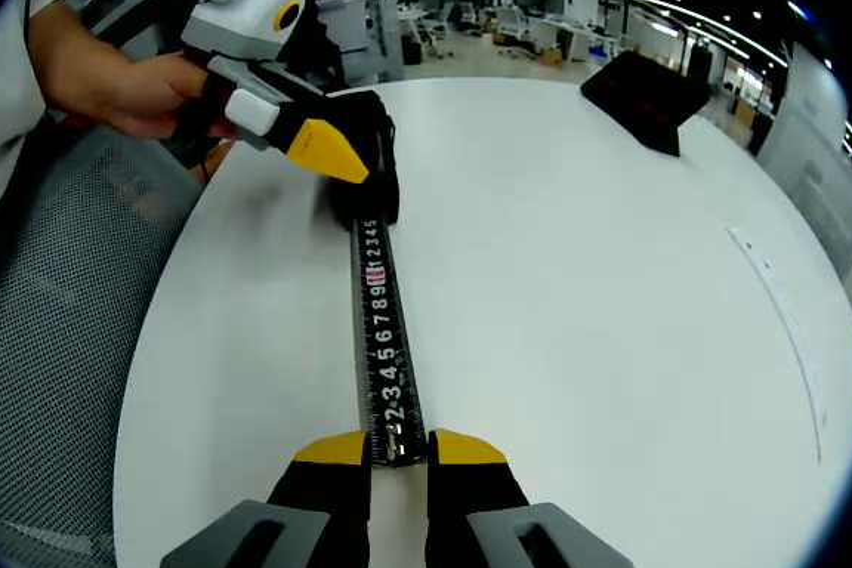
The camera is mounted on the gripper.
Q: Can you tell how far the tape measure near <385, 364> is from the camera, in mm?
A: 135 mm
